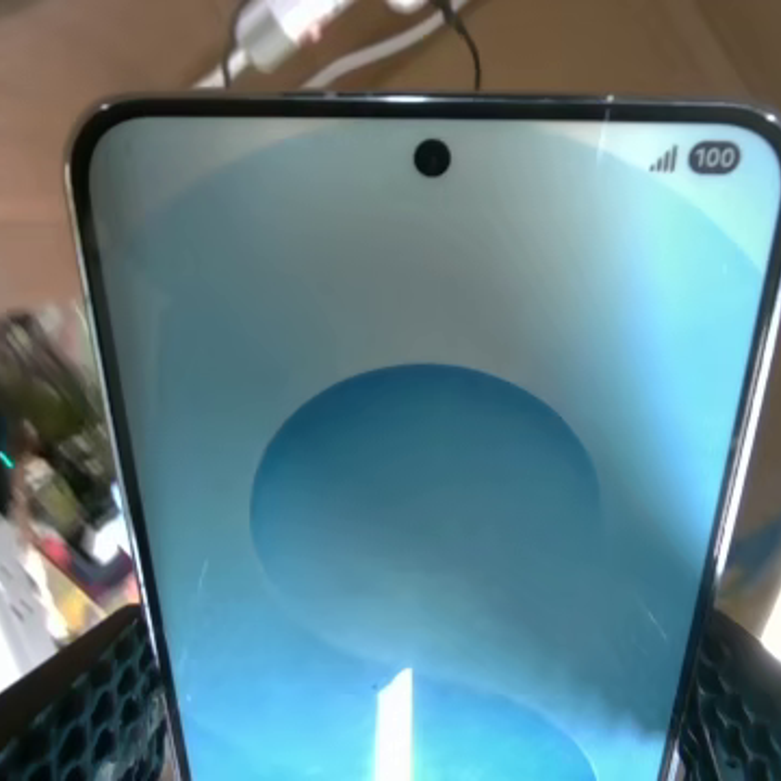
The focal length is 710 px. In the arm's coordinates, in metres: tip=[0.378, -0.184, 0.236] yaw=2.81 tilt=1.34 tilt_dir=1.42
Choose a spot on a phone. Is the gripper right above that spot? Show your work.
Phone: pixel (434, 291)
Where the gripper would land: (417, 640)
Offset right in the image ≈ 0.031 m
Offset up in the image ≈ 0.017 m
Image right, in the arm's axes = (cos(yaw), sin(yaw)) = (cos(2.81), sin(2.81)) = (-0.946, 0.326)
Image up, in the arm's axes = (-sin(yaw), cos(yaw)) = (-0.326, -0.946)
Move = offset right * image right + offset up * image up = 0.031 * (-0.946, 0.326) + 0.017 * (-0.326, -0.946) = (-0.035, -0.006) m
Target = tip + move = (0.378, -0.184) + (-0.035, -0.006) = (0.343, -0.190) m
Length of the move = sqrt((-0.035)^2 + (-0.006)^2) = 0.036 m
Lined up (within 0.02 m)? 0.036 >= 0.02, so no
